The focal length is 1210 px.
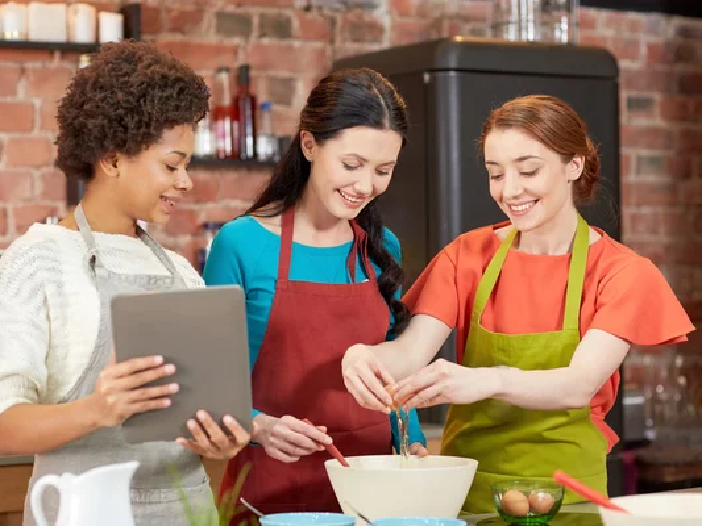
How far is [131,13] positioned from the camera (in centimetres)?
350

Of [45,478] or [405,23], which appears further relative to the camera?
[405,23]

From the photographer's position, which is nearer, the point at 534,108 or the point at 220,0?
the point at 534,108

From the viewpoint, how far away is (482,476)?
2.04 m

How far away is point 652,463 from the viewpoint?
3812mm

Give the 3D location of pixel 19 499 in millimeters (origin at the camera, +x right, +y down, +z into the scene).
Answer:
(-763, 543, 2789)

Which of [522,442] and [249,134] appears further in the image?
[249,134]

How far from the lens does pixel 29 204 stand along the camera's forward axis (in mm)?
3483

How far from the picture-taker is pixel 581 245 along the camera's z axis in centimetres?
214

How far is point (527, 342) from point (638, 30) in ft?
8.81

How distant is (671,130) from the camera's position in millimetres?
4505

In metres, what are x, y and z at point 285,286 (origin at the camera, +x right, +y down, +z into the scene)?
(-0.12, 0.04, 2.14)

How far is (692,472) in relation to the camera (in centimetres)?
388

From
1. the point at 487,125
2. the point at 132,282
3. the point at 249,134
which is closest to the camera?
the point at 132,282

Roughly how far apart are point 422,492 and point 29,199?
7.18 ft

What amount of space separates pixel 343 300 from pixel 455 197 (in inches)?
47.6

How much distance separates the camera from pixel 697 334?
4551 millimetres

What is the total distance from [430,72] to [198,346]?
1.95m

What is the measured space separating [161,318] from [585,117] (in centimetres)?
229

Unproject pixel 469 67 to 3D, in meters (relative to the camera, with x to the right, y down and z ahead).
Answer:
(0.33, -0.54, 3.35)

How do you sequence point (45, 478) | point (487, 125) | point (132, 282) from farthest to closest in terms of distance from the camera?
point (487, 125)
point (132, 282)
point (45, 478)

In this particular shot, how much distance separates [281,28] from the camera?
3868 millimetres

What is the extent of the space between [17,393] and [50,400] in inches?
3.9
